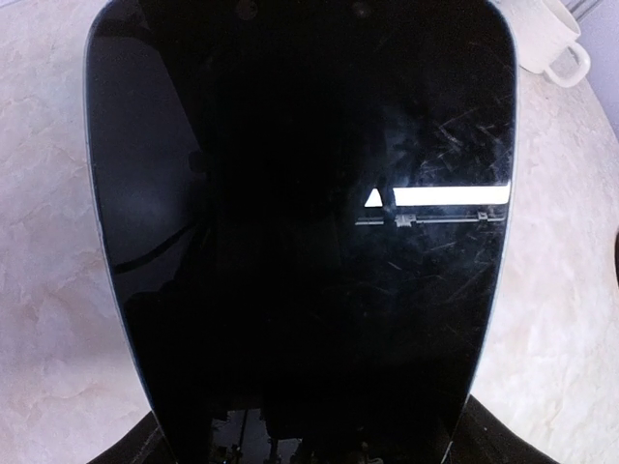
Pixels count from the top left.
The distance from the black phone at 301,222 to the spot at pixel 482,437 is 0.064 meters.
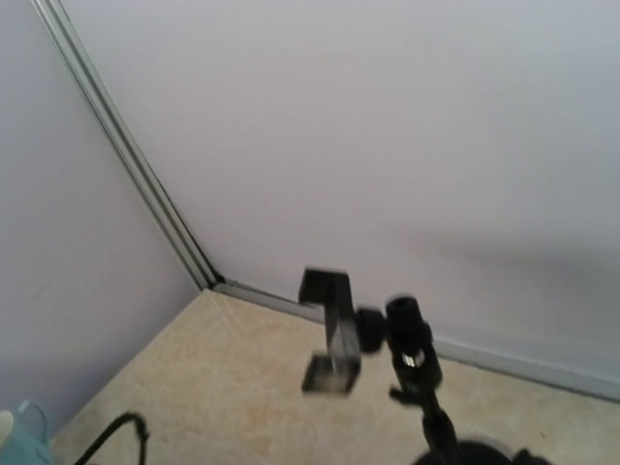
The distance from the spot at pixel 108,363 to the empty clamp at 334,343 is 0.683 meters.
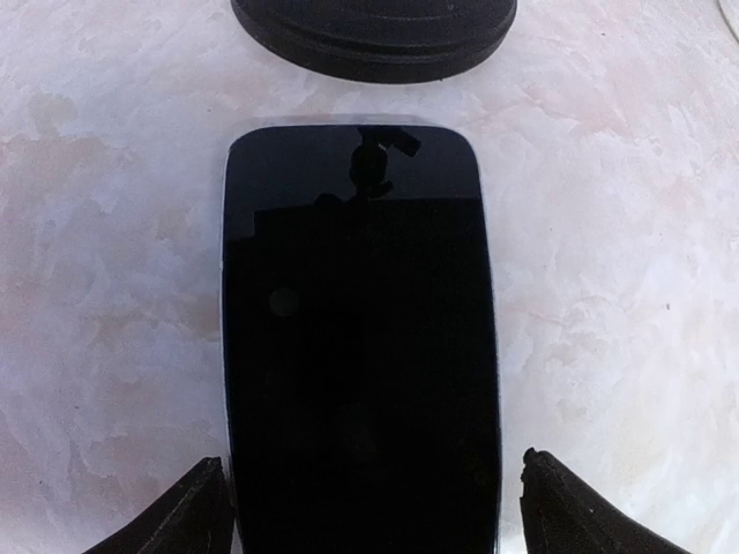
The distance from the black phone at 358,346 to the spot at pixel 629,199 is 0.115 meters.
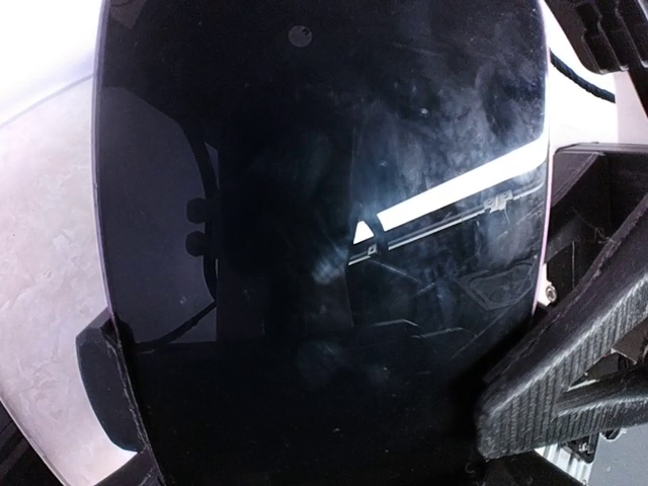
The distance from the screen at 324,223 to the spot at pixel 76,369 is 0.264 meters.
